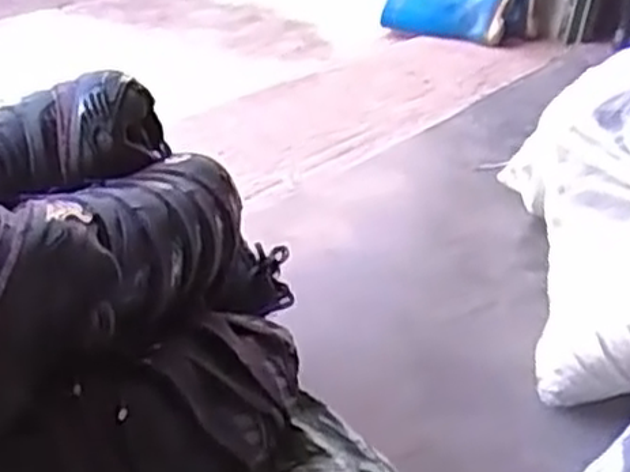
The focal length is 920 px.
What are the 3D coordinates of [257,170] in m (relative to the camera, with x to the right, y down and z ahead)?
(-0.104, -0.119, 1.665)

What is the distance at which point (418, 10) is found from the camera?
96.62 inches

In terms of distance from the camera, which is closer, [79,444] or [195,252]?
[79,444]

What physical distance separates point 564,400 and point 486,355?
0.479ft

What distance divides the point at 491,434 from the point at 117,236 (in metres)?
0.559

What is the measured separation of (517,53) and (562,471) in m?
1.554

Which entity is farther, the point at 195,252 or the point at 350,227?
the point at 350,227

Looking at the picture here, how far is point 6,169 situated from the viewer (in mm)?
960

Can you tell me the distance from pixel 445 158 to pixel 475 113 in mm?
278

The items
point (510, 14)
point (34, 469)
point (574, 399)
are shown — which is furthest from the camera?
point (510, 14)

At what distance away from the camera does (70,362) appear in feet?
2.706

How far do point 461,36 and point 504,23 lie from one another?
0.135 m

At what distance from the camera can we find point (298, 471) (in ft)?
3.362

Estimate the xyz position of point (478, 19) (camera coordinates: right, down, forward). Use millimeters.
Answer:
(443, -588, 2475)

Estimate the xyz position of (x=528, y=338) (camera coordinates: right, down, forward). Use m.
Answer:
(0.311, 0.148, 1.347)

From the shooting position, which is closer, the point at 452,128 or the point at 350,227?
the point at 350,227

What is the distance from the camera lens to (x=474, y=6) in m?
2.484

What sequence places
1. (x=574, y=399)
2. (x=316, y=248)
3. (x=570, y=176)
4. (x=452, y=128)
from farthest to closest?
(x=452, y=128)
(x=316, y=248)
(x=570, y=176)
(x=574, y=399)

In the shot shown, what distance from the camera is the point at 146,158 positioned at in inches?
39.43

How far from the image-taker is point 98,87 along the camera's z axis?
966 mm

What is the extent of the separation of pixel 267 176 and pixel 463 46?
0.994m

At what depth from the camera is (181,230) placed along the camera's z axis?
937 mm

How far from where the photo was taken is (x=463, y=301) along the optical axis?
4.704 ft
